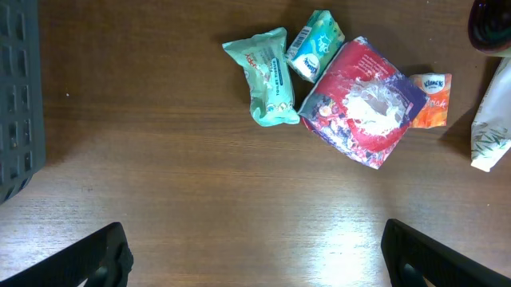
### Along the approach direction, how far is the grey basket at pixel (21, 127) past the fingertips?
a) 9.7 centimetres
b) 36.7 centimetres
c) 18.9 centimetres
c

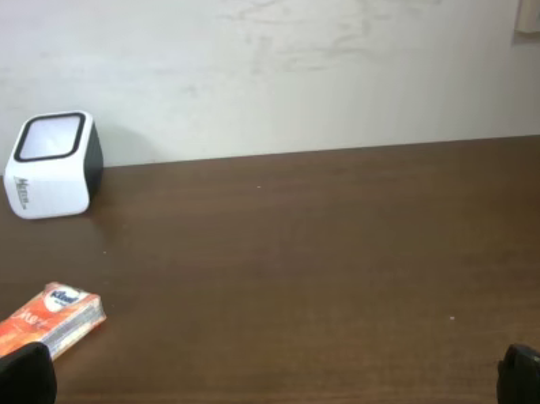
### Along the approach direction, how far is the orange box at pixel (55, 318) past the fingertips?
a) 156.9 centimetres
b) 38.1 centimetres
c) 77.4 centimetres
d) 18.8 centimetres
d

